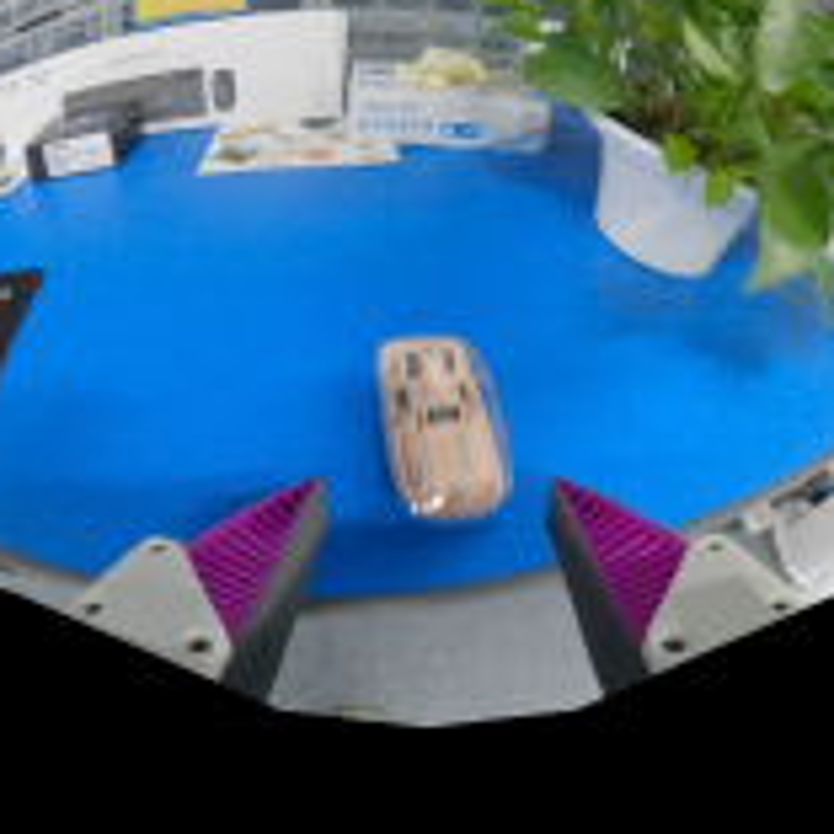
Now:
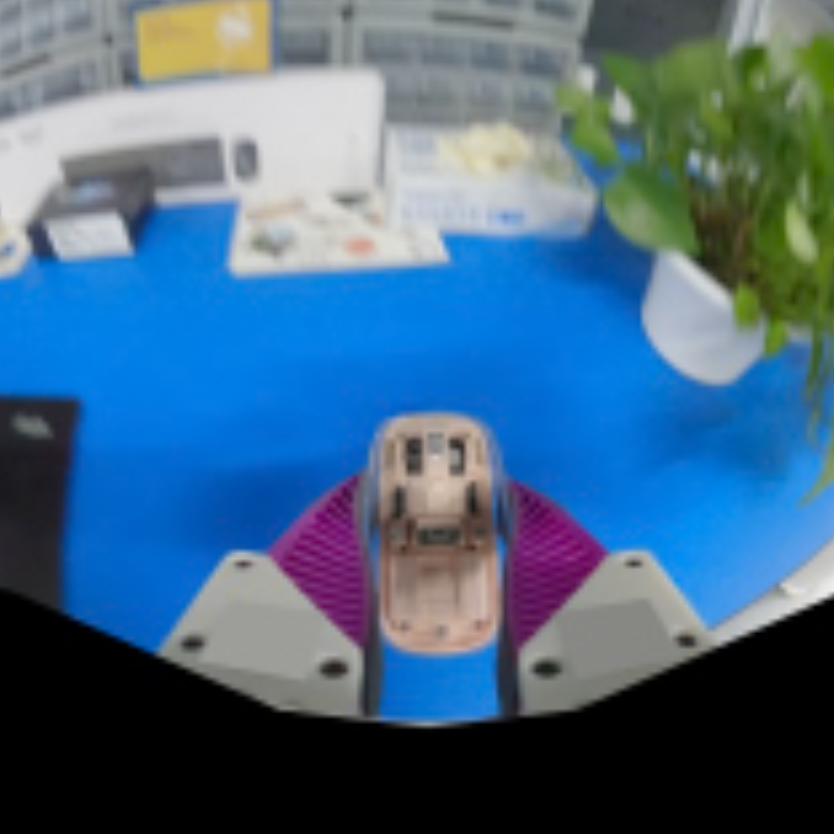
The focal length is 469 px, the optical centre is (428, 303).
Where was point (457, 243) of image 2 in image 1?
[412, 153]
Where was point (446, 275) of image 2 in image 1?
[400, 182]
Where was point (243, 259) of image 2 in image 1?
[209, 166]
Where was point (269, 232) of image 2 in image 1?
[238, 146]
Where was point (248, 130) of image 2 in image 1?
[226, 62]
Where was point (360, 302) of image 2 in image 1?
[310, 191]
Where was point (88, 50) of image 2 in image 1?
[93, 5]
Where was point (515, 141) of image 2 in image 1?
[469, 62]
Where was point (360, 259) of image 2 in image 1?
[316, 164]
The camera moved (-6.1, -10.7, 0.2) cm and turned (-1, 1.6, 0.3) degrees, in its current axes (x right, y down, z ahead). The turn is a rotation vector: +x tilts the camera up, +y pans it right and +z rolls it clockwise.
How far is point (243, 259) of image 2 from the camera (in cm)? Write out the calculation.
Same point in image 1: (209, 166)
Lens distortion: too large to triangulate
Estimated depth ≈ 42.5 cm
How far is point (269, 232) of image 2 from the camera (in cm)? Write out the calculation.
Same point in image 1: (238, 146)
Lens distortion: too large to triangulate
Estimated depth ≈ 45.9 cm
